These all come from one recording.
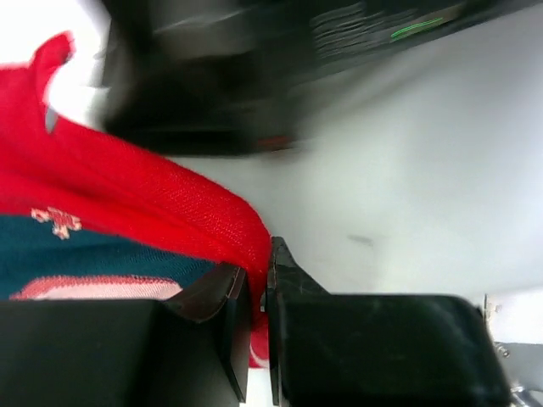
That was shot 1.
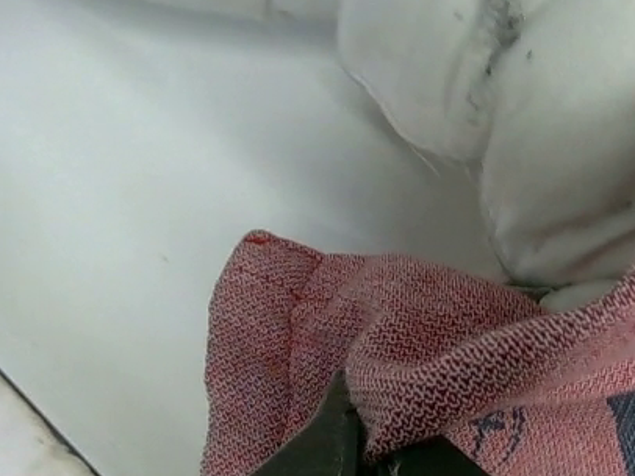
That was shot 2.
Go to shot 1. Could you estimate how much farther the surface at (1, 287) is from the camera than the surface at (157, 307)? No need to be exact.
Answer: 151 mm
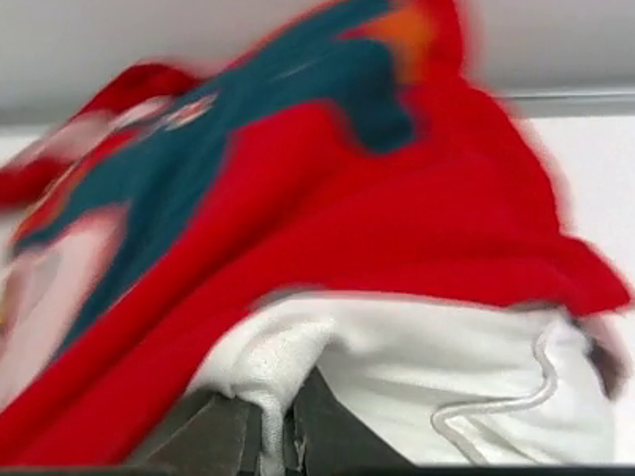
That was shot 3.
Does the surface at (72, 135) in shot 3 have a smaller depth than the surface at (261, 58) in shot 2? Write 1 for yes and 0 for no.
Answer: 0
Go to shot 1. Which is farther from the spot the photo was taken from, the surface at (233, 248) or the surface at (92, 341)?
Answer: the surface at (233, 248)
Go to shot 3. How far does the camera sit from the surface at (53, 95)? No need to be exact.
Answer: 727 mm
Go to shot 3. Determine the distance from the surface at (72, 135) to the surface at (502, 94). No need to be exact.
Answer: 401 mm
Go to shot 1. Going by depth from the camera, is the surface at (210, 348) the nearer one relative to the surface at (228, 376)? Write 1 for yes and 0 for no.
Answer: 1
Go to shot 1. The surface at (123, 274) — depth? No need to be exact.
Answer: 174 mm
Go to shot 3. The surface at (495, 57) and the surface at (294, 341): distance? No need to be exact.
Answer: 507 mm
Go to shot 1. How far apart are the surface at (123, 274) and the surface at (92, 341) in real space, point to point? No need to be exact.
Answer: 156 mm
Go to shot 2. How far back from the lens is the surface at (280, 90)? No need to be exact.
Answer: 291 mm
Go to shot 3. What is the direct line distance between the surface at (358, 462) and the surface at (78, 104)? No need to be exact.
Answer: 731 mm
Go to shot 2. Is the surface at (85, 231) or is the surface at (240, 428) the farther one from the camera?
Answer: the surface at (85, 231)
